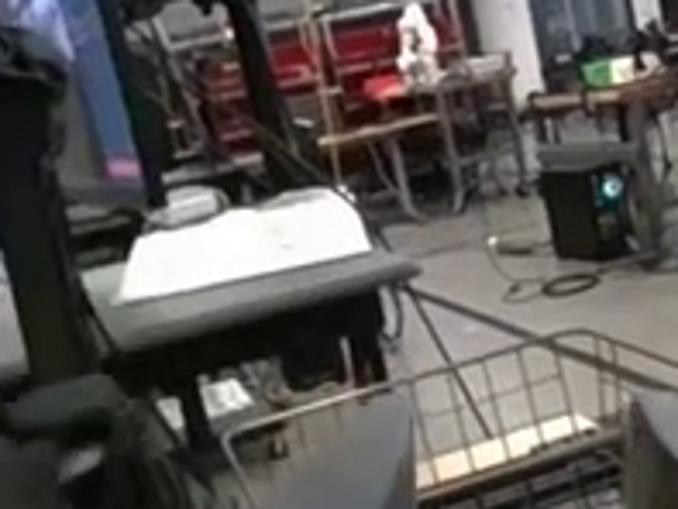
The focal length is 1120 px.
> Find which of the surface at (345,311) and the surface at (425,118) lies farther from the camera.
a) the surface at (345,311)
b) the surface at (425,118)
b) the surface at (425,118)
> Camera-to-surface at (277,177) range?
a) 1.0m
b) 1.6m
b) 1.6m
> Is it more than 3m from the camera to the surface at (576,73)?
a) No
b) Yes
b) Yes
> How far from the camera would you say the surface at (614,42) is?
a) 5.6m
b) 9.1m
a) 5.6m
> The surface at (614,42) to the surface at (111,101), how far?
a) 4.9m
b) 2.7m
a) 4.9m
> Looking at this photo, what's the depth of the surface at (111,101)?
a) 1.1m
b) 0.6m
a) 1.1m
